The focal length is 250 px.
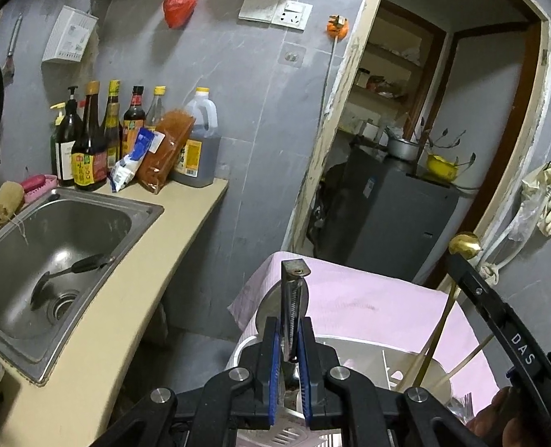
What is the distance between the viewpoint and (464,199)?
1.06 m

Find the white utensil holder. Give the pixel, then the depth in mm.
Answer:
[374,355], 186 mm

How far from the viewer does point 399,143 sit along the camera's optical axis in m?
1.26

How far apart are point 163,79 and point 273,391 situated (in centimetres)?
75.3

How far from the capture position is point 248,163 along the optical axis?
0.69 metres

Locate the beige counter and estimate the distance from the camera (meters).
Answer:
[134, 302], 0.289 meters

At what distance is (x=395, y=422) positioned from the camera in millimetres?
53

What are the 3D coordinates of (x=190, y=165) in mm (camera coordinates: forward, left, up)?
(594, 210, 148)

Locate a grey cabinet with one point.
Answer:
[395, 219]

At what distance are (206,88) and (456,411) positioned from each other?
0.81m

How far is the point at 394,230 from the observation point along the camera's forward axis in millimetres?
1162

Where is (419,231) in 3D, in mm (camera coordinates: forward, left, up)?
(1169, -740, -22)

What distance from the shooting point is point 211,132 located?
0.58 m

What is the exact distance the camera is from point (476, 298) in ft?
0.41

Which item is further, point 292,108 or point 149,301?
point 292,108

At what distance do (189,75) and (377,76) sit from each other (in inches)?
64.28

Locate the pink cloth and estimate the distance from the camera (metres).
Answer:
(395, 306), 0.405 metres

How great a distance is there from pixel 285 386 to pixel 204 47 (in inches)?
28.54

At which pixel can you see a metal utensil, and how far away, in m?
(292, 297), 0.129 m

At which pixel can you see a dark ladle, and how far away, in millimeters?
[72,270], 330 millimeters

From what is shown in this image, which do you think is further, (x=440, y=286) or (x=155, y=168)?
(x=440, y=286)

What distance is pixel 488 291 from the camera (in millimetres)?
121

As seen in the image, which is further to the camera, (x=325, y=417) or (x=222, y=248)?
(x=222, y=248)
